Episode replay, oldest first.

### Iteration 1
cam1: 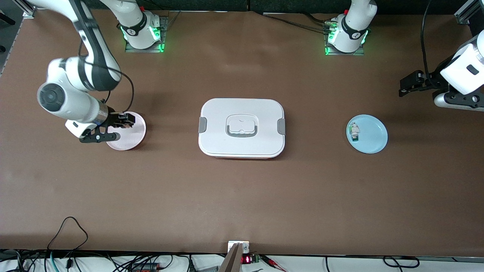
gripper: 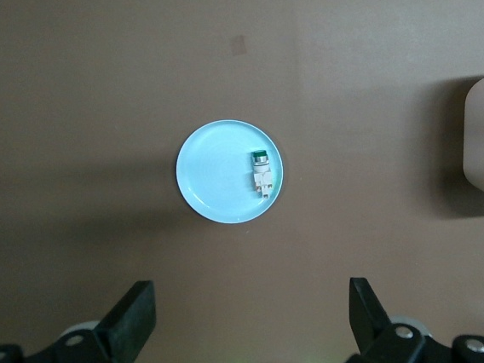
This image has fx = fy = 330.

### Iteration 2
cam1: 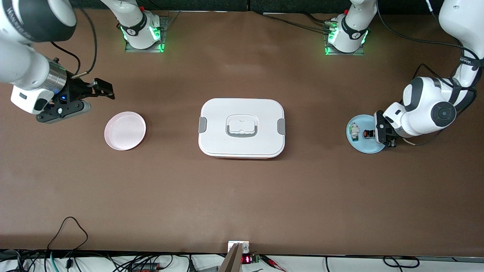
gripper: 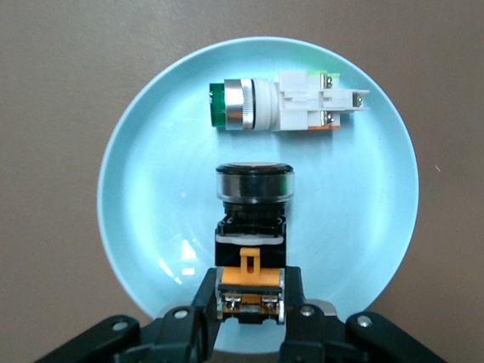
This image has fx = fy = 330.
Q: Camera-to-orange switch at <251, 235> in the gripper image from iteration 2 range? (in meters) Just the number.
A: 0.138
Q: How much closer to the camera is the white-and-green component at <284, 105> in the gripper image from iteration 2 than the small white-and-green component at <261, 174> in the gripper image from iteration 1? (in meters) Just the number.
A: 0.390
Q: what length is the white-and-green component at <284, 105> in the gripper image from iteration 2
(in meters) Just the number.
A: 0.079
